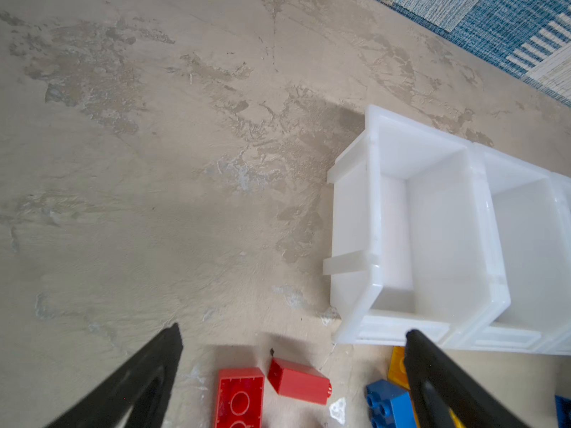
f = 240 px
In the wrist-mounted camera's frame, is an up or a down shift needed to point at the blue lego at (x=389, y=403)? down
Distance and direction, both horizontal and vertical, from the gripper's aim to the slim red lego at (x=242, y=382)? 0.036 m to the left, 0.094 m down
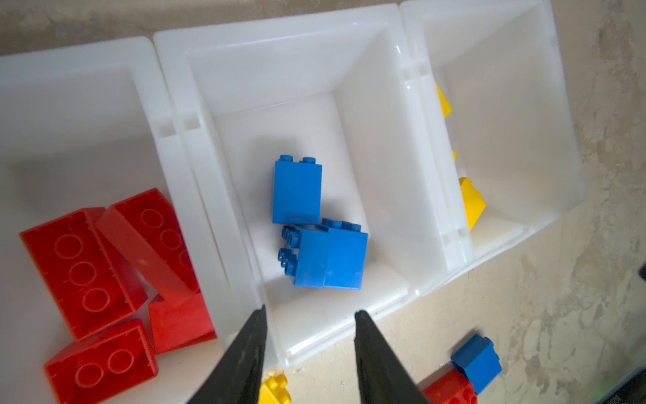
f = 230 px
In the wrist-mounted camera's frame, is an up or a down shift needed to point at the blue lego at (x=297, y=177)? up
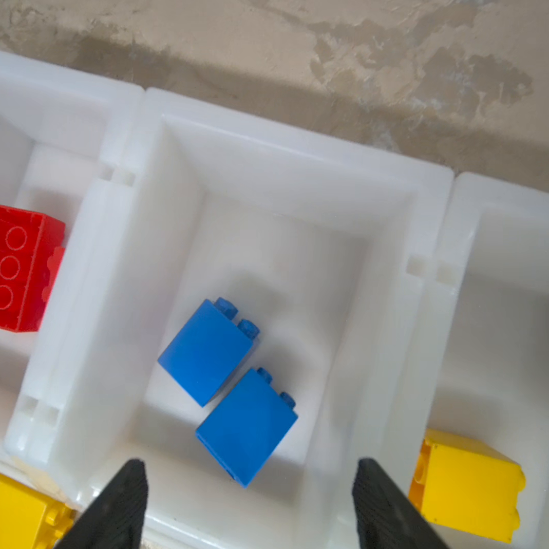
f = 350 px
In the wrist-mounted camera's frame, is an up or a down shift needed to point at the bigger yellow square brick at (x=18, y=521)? down
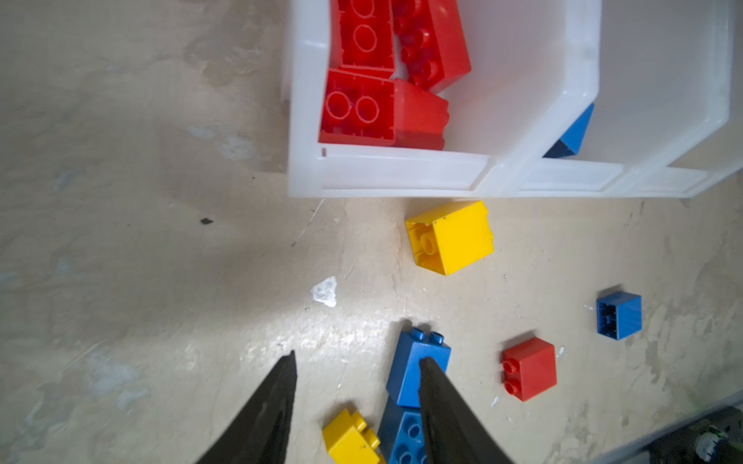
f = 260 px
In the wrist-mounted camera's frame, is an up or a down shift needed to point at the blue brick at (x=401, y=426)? down
